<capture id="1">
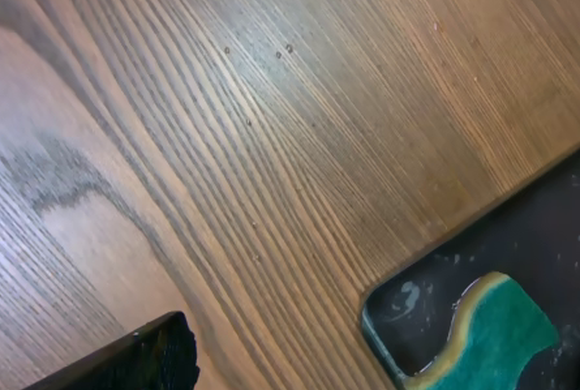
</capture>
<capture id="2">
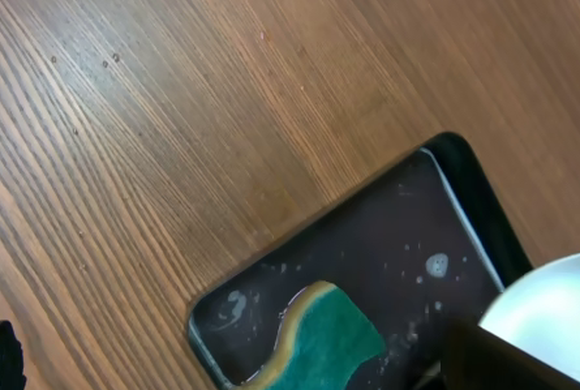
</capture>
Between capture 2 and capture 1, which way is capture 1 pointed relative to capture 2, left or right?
left
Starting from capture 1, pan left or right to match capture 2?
right
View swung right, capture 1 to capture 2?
yes
